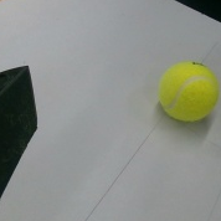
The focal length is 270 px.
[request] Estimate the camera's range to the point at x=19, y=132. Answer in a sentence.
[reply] The picture puts the point at x=19, y=132 at a depth of 86mm.
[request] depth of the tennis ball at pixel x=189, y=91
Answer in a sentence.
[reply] In this image, the depth of the tennis ball at pixel x=189, y=91 is roughly 268mm.
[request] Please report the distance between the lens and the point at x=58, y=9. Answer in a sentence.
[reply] Seen from the camera, the point at x=58, y=9 lies at a depth of 420mm.
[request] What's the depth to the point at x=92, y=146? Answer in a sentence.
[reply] The point at x=92, y=146 lies at roughly 281mm from the camera.
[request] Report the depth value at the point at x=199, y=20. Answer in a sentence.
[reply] In this image, the depth of the point at x=199, y=20 is roughly 457mm.
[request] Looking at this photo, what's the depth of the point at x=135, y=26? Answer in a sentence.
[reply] The distance between the camera and the point at x=135, y=26 comes out to 419mm.
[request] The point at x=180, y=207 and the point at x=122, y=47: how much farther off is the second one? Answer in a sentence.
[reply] From the camera, the point at x=122, y=47 is more distant than the point at x=180, y=207 by 131mm.
